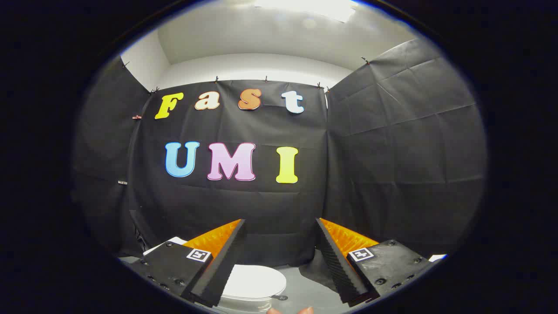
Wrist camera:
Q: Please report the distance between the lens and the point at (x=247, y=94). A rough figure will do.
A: 116cm
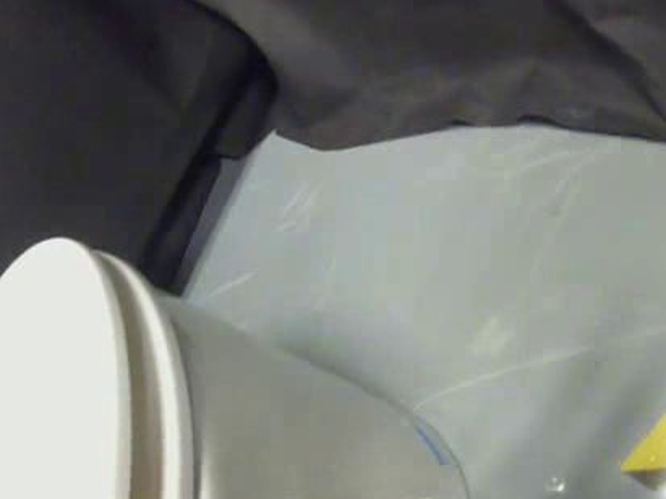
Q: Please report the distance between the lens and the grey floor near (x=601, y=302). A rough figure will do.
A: 30cm
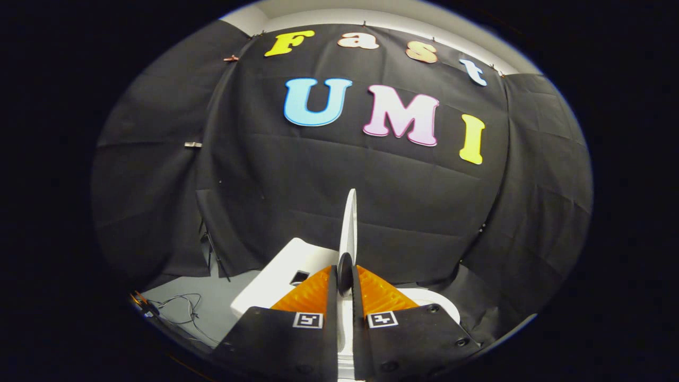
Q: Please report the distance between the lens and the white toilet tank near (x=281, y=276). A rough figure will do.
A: 39cm
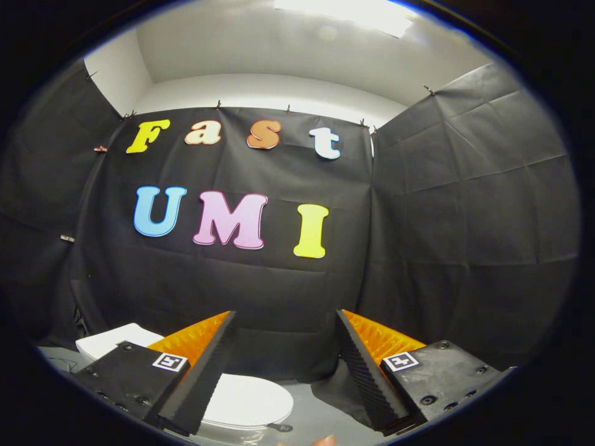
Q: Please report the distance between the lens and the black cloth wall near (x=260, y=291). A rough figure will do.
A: 96cm
